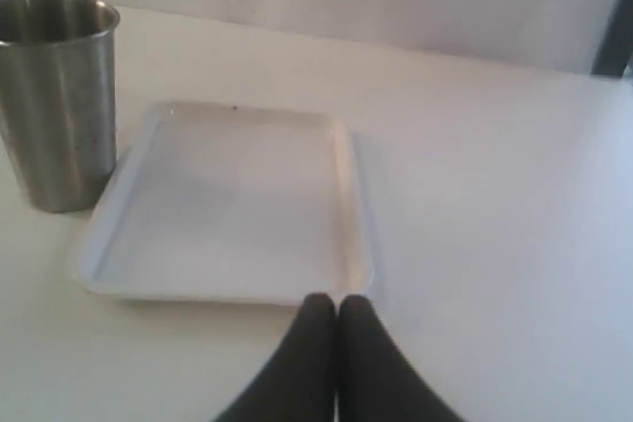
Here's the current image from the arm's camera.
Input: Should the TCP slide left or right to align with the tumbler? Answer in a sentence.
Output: Relative to the gripper, the tumbler is on the left.
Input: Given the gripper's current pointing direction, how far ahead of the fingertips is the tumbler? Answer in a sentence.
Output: The along-axis distance from the fingertips to the tumbler works out to 23.1 centimetres.
